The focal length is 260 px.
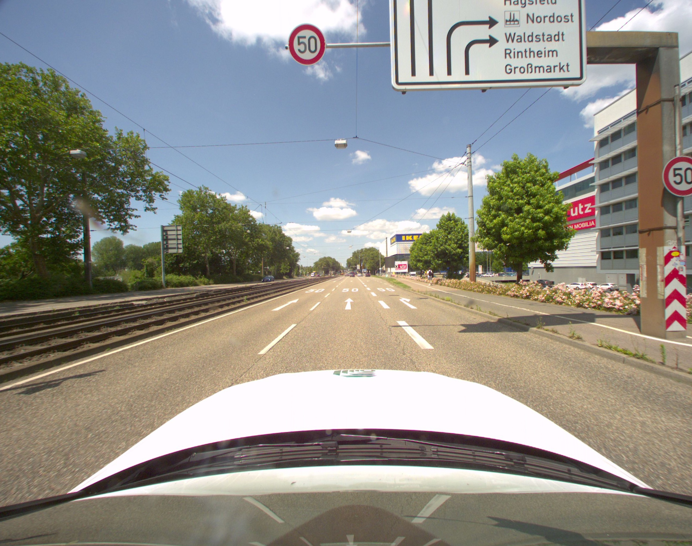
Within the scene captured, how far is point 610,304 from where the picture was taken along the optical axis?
8126 mm

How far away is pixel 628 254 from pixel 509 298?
39.6 metres

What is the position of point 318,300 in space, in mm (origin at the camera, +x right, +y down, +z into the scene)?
(-1898, 1695, 15401)

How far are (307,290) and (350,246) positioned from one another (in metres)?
43.8

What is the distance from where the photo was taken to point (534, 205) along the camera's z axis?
1267cm

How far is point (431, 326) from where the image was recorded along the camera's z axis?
745 centimetres

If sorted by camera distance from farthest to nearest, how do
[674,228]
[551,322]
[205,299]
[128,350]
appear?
[674,228]
[205,299]
[551,322]
[128,350]

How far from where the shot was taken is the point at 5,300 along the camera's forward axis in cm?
1711

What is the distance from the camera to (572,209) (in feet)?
38.9

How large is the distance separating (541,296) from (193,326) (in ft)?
43.1

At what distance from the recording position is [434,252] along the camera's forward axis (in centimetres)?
2716

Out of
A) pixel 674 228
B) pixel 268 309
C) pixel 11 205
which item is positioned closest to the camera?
pixel 268 309

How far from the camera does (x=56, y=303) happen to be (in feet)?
57.3

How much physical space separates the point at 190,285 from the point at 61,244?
18077 millimetres

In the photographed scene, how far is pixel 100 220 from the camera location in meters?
19.9

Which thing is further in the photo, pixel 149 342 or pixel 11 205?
pixel 11 205

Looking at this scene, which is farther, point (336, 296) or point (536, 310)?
point (336, 296)

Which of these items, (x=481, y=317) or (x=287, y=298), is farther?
(x=287, y=298)

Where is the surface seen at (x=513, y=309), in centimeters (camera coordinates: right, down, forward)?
(579, 135, 922)

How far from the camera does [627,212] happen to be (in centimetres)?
3620

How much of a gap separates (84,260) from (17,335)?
69.2ft

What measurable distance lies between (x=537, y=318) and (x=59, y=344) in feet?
43.2

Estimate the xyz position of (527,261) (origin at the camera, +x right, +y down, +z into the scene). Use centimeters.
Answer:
(925, -53, 1359)
